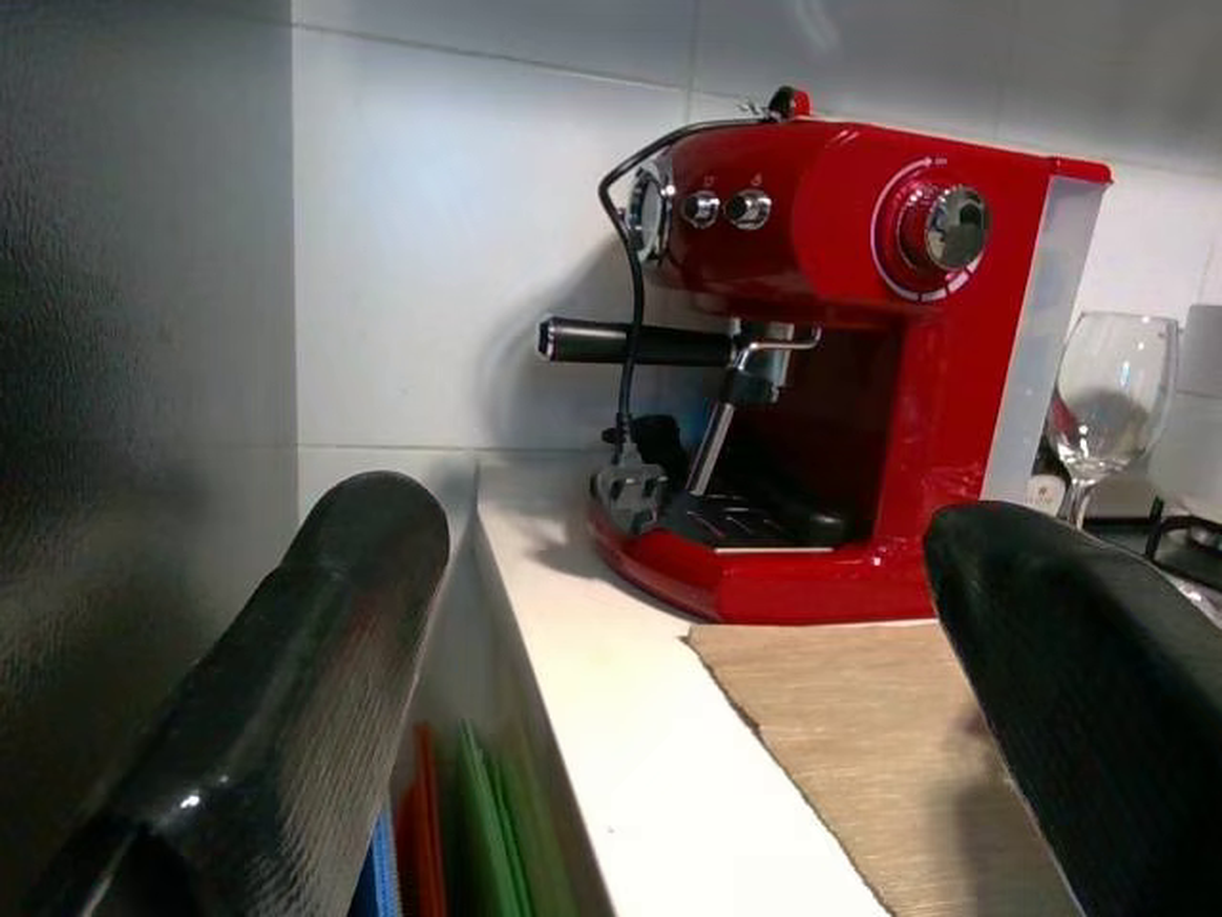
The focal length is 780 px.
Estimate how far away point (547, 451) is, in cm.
62.1
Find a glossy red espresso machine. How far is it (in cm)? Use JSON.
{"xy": [875, 266], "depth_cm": 39.8}
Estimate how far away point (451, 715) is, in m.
0.645
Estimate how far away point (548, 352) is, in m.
0.458
